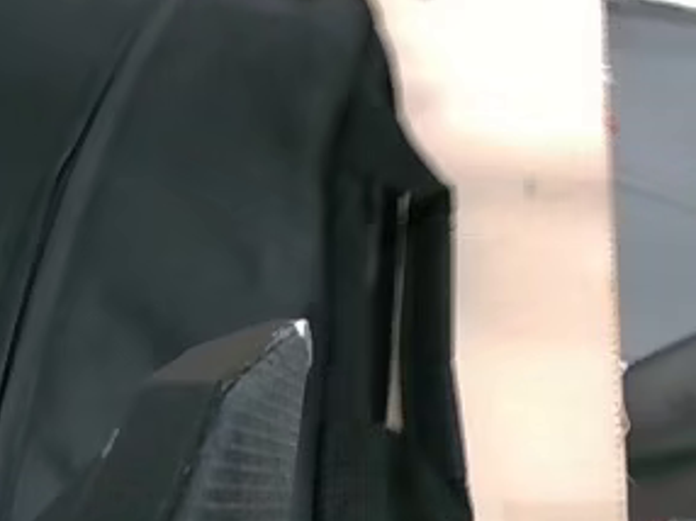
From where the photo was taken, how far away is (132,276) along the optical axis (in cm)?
28.8

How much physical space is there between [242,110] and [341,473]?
0.433ft

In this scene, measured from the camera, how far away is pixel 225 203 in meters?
0.305

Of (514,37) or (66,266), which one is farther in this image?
(514,37)

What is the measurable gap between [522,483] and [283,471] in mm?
199

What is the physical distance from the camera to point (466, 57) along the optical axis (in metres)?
0.398

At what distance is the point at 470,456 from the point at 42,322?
0.128m

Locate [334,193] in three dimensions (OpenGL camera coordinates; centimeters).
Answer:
(-0.3, 2.2, -32.2)

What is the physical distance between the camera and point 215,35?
359 millimetres

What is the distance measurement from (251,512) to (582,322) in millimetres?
244

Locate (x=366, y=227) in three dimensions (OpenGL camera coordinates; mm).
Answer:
(7, 11, -316)

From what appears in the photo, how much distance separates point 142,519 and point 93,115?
11.37 inches

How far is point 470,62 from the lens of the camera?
15.61 inches

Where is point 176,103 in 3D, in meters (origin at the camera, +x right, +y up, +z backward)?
(-0.057, 0.053, -0.335)

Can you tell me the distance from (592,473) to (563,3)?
22.7cm

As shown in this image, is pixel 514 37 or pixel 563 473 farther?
pixel 514 37

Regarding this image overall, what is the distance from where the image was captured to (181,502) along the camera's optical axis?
0.067 meters

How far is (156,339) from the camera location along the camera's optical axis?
0.901ft

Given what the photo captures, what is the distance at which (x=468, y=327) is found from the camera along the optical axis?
1.023 feet

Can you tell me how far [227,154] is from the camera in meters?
0.318
